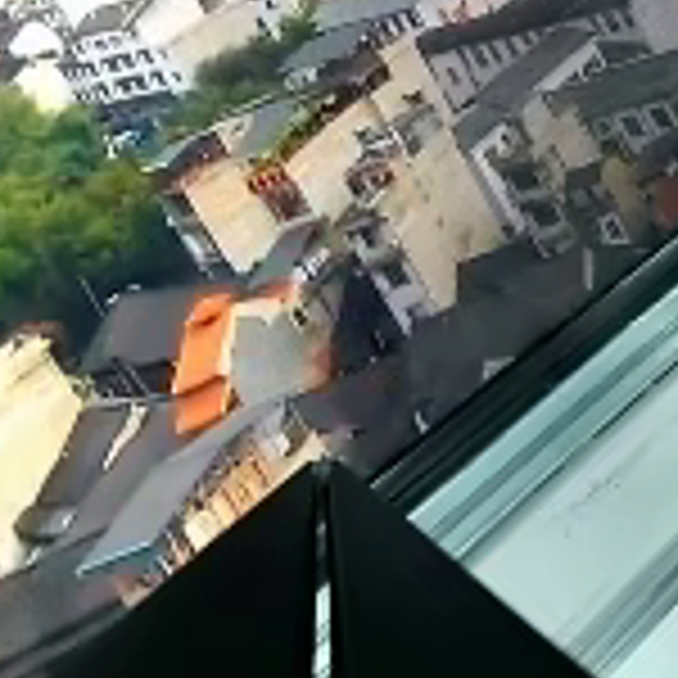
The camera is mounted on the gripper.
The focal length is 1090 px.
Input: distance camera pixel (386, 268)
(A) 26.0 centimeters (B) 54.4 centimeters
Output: B
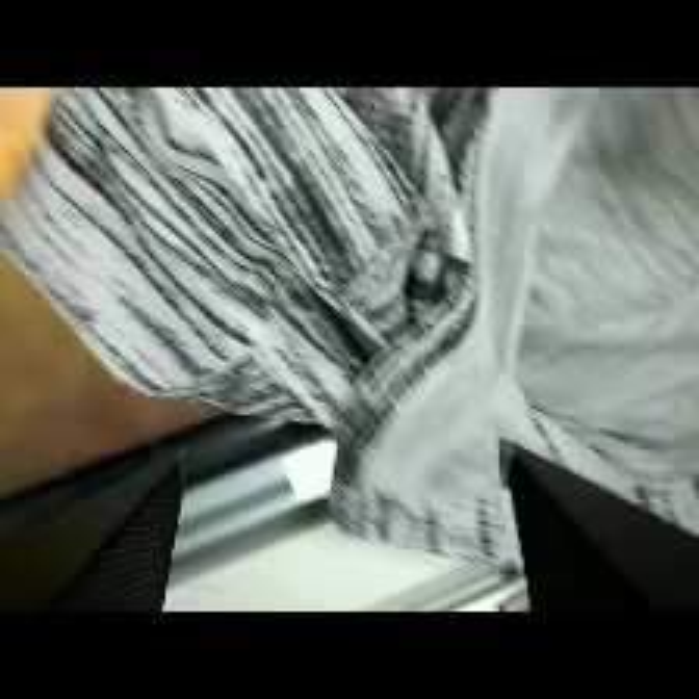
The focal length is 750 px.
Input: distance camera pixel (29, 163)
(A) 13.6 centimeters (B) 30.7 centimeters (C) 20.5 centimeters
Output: B
